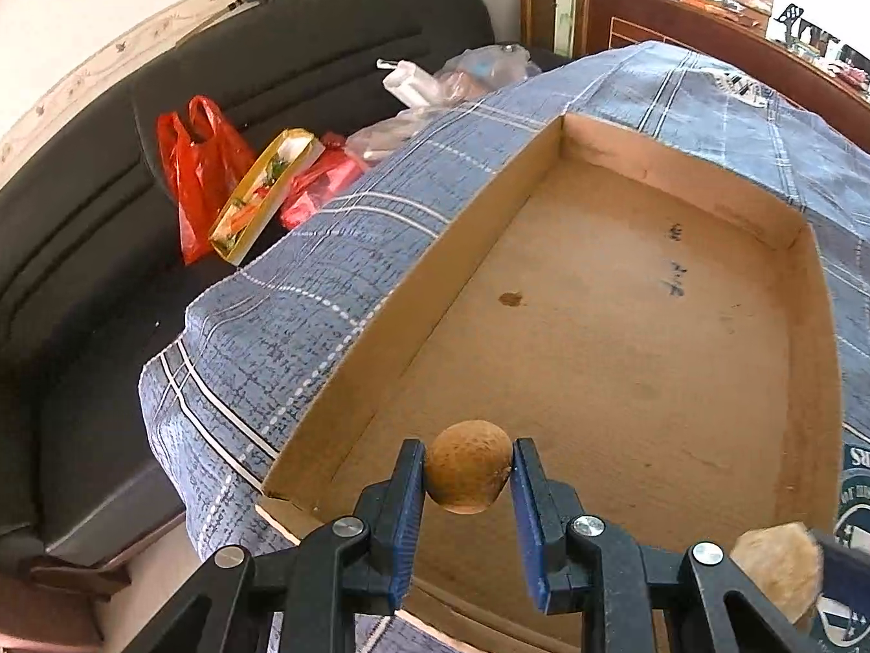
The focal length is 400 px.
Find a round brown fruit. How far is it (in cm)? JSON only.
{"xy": [470, 456], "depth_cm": 10.8}
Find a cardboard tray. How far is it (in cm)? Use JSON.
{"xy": [624, 304], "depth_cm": 19.7}
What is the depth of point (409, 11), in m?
0.811
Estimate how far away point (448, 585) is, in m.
0.131
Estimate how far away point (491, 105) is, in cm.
31.2
